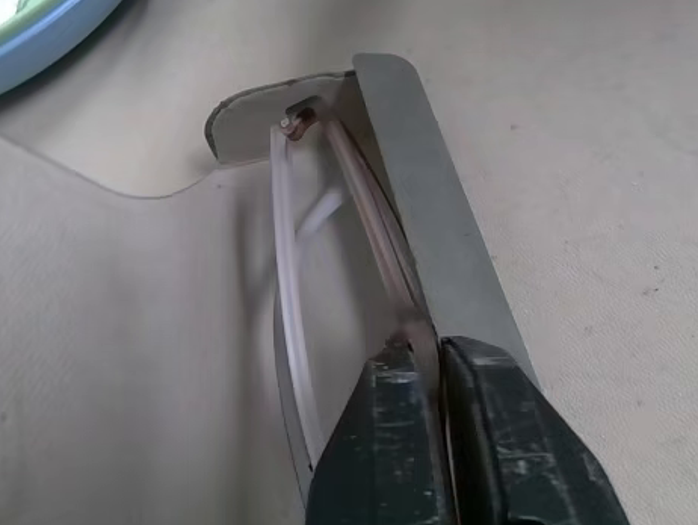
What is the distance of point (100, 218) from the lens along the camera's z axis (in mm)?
166

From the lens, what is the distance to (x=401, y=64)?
168mm

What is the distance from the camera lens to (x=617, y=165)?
6.08 inches

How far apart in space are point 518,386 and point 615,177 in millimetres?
92

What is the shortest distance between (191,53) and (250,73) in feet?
0.073

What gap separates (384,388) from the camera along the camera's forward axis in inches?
3.31

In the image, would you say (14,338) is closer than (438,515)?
No

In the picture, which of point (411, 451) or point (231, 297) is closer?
point (411, 451)

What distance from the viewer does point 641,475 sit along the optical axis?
0.123 meters

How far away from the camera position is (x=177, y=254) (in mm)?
167

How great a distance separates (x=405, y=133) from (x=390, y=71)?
2.5cm

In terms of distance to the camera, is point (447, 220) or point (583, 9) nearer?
point (447, 220)

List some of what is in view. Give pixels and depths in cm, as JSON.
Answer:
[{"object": "light blue plate", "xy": [64, 34], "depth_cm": 18.4}]

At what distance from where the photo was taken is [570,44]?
0.570 ft

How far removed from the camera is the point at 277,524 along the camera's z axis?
13.4cm

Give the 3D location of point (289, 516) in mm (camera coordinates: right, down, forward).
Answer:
(-14, 58, 133)

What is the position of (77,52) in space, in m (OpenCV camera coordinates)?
(-0.086, -0.067, 0.195)

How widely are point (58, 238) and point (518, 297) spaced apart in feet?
0.378
